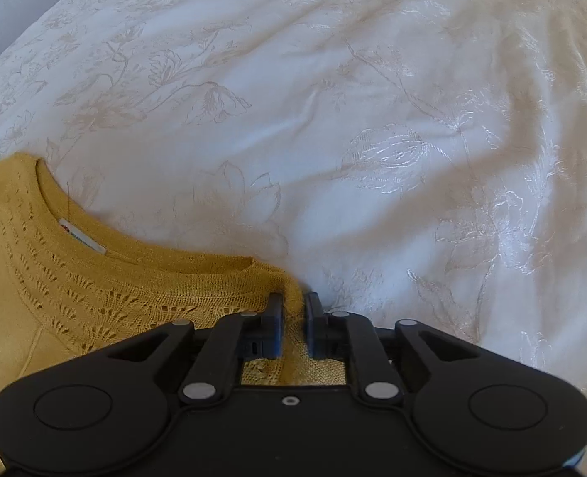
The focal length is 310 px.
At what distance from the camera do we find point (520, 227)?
0.496 ft

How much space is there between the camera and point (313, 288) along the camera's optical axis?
15.0 centimetres

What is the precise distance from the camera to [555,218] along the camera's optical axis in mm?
151

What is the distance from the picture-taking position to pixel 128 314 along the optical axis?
0.148m

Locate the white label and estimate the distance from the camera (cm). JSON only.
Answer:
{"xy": [84, 240], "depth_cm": 17.1}

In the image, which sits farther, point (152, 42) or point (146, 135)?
point (152, 42)

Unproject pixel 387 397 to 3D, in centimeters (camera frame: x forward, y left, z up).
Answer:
(5.4, -1.9, -3.2)

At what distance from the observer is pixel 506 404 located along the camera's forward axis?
1.74 inches

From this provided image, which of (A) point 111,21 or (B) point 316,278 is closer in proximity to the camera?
(B) point 316,278

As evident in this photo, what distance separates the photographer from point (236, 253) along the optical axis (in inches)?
6.39

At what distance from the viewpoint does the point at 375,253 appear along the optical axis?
153 mm

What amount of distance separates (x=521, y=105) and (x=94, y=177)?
1.178 ft

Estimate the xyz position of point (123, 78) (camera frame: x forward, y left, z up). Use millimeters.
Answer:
(240, 168, 156)

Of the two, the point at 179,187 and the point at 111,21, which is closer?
the point at 179,187

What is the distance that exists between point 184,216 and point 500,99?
0.883 ft

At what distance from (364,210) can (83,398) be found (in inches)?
5.97

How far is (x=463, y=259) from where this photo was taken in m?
0.145
